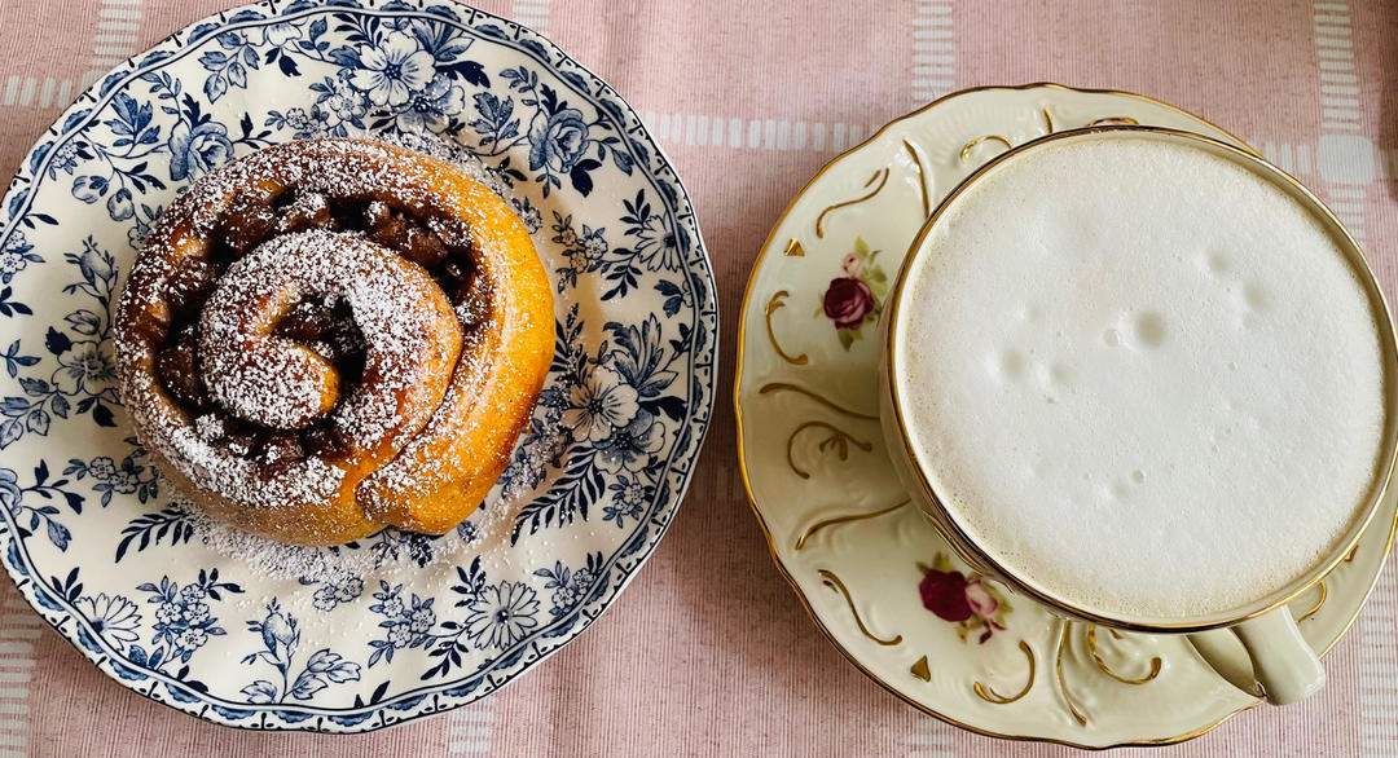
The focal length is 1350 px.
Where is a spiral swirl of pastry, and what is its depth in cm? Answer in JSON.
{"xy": [335, 340], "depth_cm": 30.7}
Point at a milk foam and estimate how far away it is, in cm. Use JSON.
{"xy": [1142, 378], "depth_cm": 26.7}
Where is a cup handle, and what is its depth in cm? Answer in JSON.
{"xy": [1264, 657], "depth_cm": 26.6}
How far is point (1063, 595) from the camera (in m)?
0.265
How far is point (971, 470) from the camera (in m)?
0.266
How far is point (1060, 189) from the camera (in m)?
0.274
